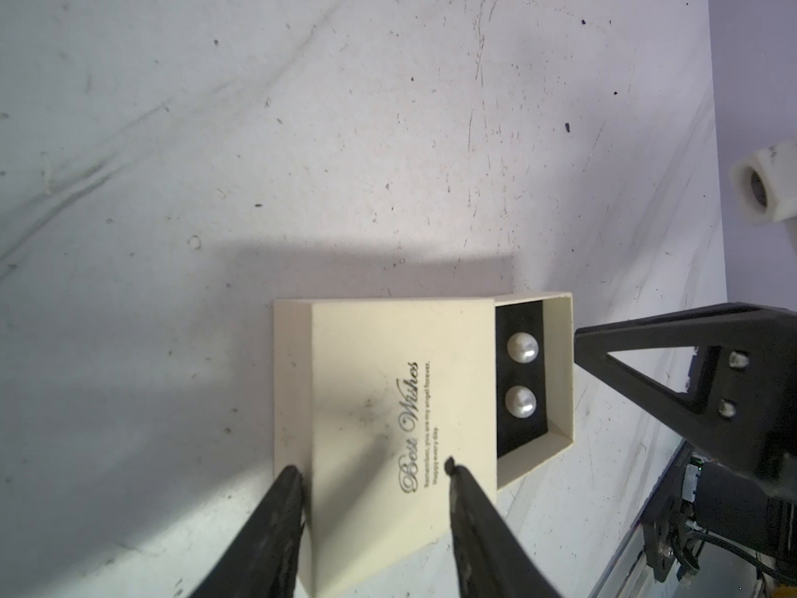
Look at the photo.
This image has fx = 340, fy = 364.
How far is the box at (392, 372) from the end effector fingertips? 3.0 cm
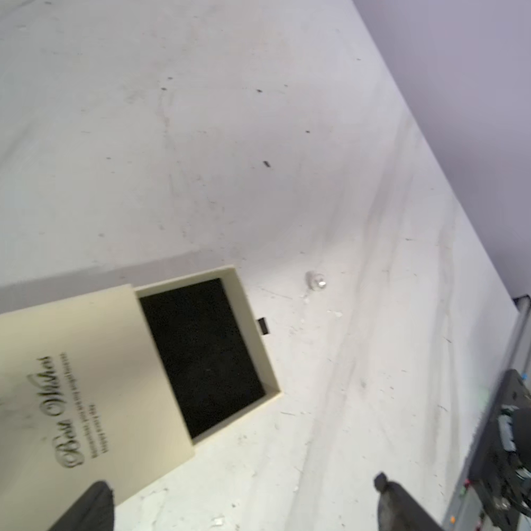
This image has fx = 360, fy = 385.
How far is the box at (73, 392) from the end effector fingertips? 8.4 cm
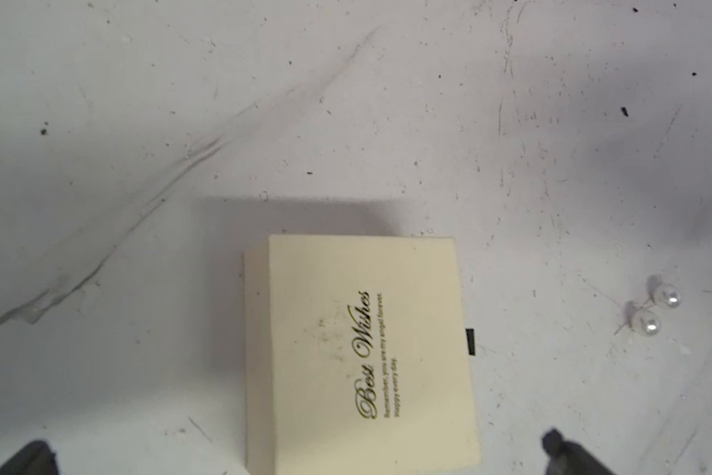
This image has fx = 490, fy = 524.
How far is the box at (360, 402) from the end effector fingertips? 7.9 cm
